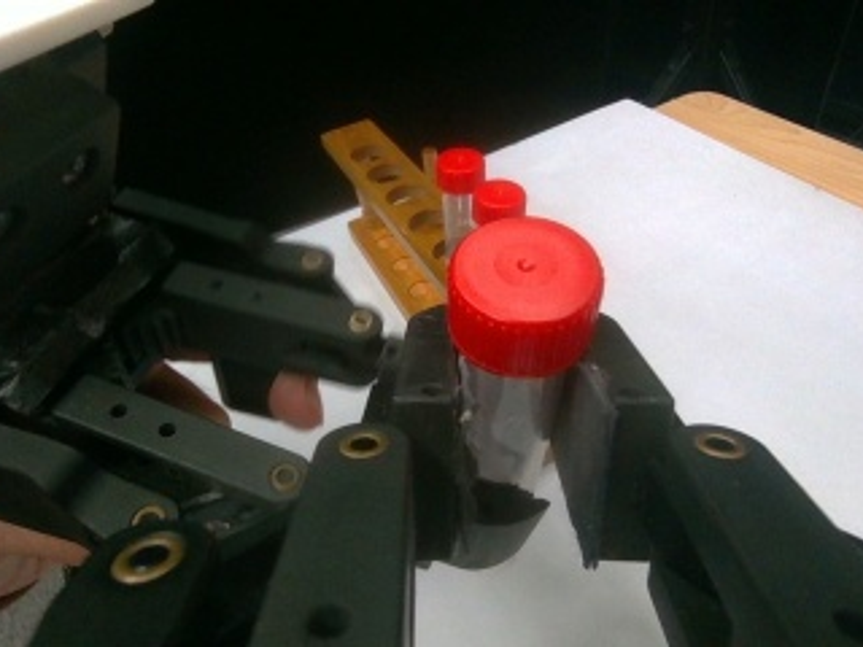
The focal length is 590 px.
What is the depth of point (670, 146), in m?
0.472
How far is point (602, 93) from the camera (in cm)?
146.5
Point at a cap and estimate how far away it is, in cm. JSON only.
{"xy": [459, 165], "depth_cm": 23.9}
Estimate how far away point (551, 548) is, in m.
0.255
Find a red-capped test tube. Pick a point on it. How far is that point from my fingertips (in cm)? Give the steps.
Where the fingertips would meet: pixel (495, 356), depth ≈ 11.2 cm
Red-capped test tube: pixel (524, 276), depth ≈ 6.6 cm
Forward = object depth - fingertip depth = 6.6 - 11.2 = -4.6 cm
Right of the fingertips ≈ 0.0 cm
Down from the fingertips ≈ -1.2 cm
Total distance = sqrt(forward^2 + right^2 + down^2) = sqrt((-4.6)^2 + 0.0^2 + (-1.2)^2) = 4.8 cm
